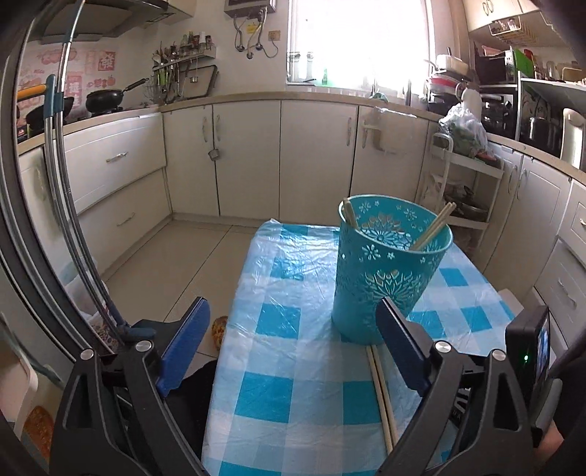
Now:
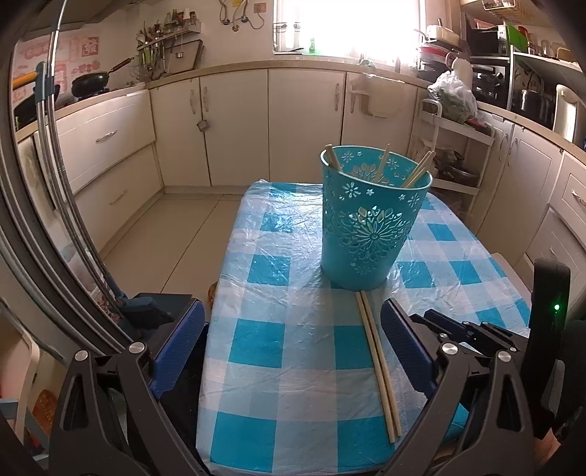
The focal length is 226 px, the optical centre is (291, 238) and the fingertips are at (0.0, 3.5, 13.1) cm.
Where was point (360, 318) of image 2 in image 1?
[370, 373]
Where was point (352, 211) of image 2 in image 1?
[370, 272]
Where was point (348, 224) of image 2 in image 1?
[364, 284]
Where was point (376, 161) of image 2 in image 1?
[393, 211]
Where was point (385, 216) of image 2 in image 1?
[403, 279]
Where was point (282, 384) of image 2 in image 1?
[288, 438]
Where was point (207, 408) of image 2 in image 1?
[211, 457]
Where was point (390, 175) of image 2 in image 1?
[407, 226]
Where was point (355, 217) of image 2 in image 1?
[372, 279]
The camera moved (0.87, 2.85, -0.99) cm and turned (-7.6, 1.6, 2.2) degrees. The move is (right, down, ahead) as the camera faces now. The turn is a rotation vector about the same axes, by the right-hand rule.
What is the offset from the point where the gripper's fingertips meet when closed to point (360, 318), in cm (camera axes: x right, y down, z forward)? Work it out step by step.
Same point in image 1: (370, 373)
Lens distortion: too large to triangulate
Estimated depth ≈ 25.2 cm
Right of the camera ≈ 8.4 cm
Down from the camera ≈ 9.7 cm
From the fingertips = (right, down, depth) - fingertips = (8.4, 9.7, 25.2) - (0.0, 3.5, 13.1) = (8.4, 6.2, 12.1) cm
Would closing now pinch that exact spot? no
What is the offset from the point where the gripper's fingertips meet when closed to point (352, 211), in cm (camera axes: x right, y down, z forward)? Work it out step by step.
Same point in image 1: (370, 272)
Lens distortion: too large to triangulate
Estimated depth ≈ 21.0 cm
Right of the camera ≈ 5.9 cm
Down from the camera ≈ -2.6 cm
From the fingertips = (right, down, depth) - fingertips = (5.9, -2.6, 21.0) - (0.0, 3.5, 13.1) = (5.9, -6.1, 7.9) cm
Would closing now pinch that exact spot? no
